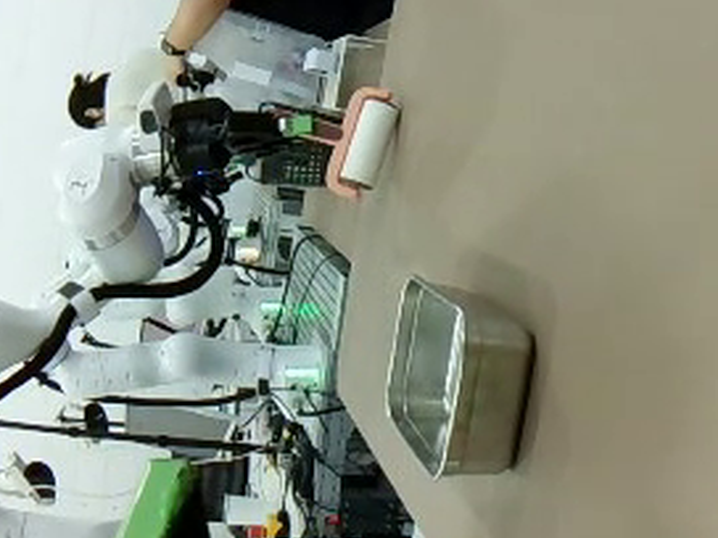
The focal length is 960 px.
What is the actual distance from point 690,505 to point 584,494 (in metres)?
0.12

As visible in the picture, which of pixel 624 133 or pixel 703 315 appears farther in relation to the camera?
pixel 624 133

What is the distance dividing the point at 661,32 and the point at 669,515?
272mm

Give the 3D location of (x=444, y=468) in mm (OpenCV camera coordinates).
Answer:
(56, 135, 639)

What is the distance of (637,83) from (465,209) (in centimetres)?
31.0

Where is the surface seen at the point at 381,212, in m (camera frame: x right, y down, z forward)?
(0.027, -0.069, 1.164)

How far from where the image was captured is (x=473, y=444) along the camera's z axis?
25.19 inches

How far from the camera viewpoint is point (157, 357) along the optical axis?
2.13 metres

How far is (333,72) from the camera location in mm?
2353

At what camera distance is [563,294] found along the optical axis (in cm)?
61.9

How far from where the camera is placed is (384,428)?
40.00 inches

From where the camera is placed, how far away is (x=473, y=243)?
2.653ft

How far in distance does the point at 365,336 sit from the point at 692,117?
727 mm

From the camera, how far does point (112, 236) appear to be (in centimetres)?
115.2

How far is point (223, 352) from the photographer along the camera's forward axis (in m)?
2.25
